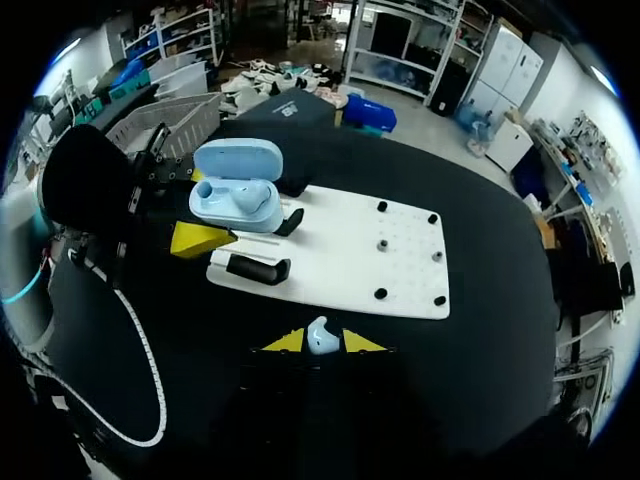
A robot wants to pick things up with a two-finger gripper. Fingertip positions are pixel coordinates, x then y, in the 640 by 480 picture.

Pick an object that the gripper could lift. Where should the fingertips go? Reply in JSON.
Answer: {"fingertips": [[255, 293], [264, 257]]}

